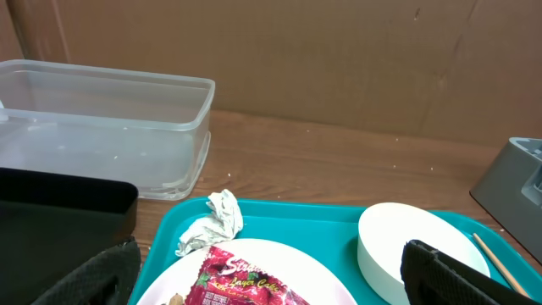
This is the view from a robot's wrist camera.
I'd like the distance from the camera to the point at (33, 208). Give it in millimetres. 302 millimetres
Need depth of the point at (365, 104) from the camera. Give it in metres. 0.594 metres
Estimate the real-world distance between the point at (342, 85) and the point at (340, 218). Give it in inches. 12.8 inches
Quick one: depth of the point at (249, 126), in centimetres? 55.5 centimetres
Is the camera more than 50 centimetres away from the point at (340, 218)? no
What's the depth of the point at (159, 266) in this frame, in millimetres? 257 millimetres
